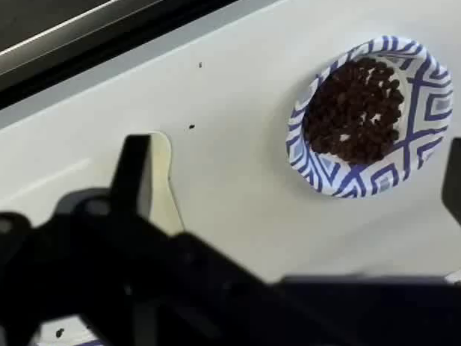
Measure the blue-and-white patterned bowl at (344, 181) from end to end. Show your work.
Physical size ≈ 14.3 cm
Edges: (307, 180), (434, 57)
Apparent size = √((434 - 307)² + (180 - 57)²) = 177 px
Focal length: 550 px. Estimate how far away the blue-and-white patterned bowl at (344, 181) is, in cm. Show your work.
Distance from the camera = focal length · physical size / apparent size = 550 · 14.3 / 177 = 44.4 cm
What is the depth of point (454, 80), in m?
0.504
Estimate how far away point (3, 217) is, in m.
0.108
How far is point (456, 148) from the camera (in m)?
0.155
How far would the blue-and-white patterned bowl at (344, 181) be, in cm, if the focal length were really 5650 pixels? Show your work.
Distance from the camera = focal length · physical size / apparent size = 5650 · 14.3 / 177 = 456.5 cm
